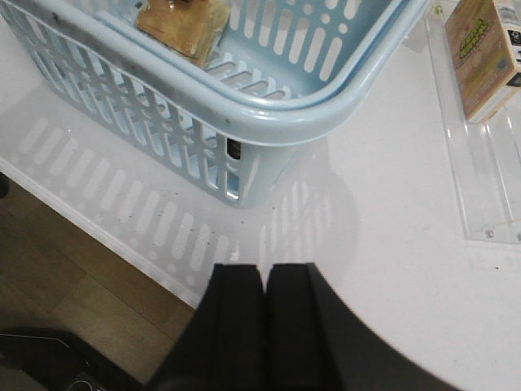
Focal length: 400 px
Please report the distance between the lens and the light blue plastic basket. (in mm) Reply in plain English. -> The camera is separated from the light blue plastic basket by 445 millimetres.
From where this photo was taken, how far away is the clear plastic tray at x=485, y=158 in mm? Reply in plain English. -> The depth of the clear plastic tray at x=485, y=158 is 438 millimetres.
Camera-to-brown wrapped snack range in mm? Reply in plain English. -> Measured from the camera, the brown wrapped snack is 389 millimetres away.
